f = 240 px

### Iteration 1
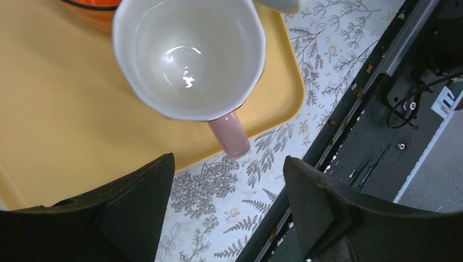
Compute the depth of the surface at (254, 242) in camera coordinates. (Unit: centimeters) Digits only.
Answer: 28.5

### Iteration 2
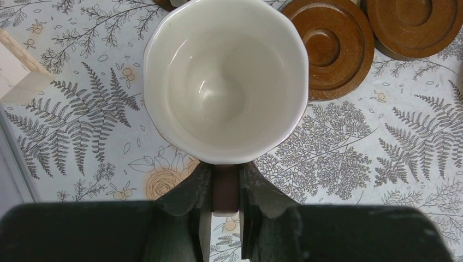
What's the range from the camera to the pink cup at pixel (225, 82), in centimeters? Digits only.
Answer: 13.7
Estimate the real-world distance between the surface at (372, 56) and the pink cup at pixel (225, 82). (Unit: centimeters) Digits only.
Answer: 18.7
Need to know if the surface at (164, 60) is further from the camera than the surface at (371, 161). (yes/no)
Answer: no
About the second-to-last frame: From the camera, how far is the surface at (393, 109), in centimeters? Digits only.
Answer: 29.3
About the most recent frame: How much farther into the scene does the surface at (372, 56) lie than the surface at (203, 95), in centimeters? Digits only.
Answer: 10.6
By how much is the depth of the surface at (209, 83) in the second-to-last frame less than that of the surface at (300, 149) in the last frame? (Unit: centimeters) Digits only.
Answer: 10.3
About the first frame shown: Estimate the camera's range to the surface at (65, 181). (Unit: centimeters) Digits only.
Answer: 22.2
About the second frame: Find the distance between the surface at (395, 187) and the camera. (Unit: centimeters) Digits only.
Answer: 25.9
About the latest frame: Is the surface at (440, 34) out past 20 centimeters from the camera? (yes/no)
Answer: yes
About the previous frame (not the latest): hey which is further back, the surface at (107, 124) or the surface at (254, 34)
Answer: surface at (107, 124)
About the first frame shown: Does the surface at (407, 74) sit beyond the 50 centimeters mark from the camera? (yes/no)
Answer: no
